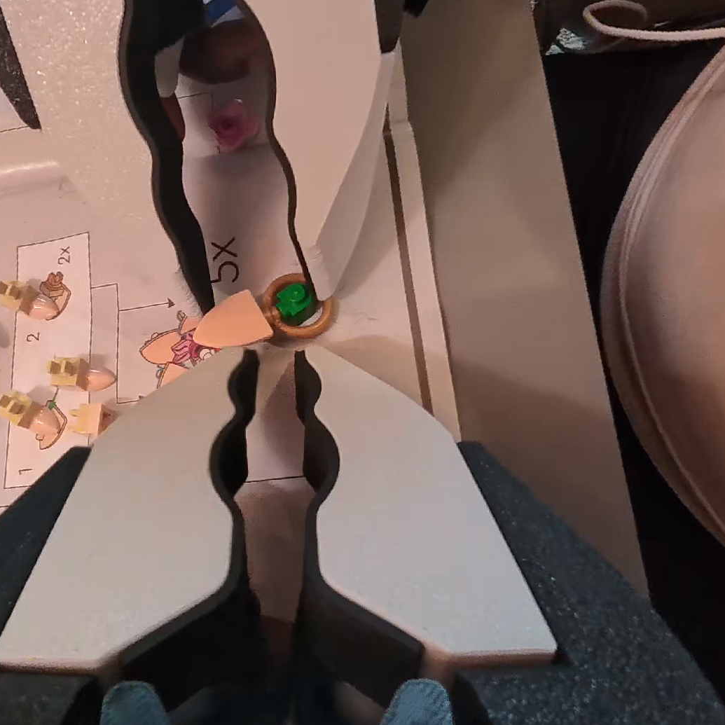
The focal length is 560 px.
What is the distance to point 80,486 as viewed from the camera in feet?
0.263

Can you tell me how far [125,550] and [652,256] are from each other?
8.48 inches

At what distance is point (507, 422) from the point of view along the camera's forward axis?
14.2cm

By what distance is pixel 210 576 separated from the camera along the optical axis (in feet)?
0.227

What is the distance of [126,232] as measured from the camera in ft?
0.405

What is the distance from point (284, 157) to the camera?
120 millimetres

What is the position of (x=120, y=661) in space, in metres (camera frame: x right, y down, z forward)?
(-0.028, 0.034, 0.058)

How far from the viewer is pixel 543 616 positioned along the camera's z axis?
0.231 feet

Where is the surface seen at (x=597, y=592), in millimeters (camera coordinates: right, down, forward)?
(28, 29, 74)

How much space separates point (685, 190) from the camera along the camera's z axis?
0.225 meters

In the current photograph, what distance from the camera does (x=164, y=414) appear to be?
0.098 metres

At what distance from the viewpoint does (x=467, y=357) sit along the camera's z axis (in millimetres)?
148

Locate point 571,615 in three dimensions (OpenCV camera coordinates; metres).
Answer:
(0.024, 0.030, 0.071)
